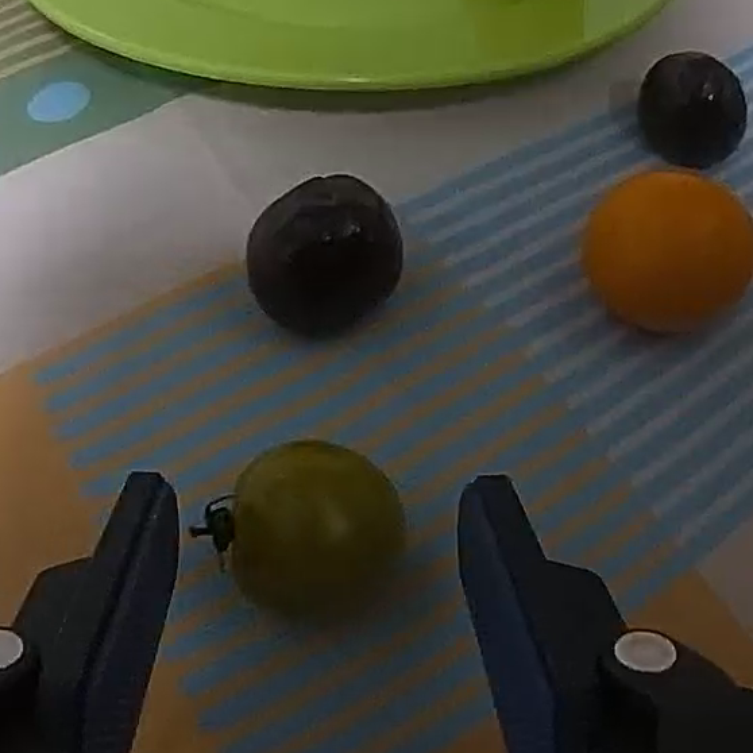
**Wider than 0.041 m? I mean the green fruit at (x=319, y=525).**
No.

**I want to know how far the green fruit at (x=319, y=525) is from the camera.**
Approximately 11.5 cm.

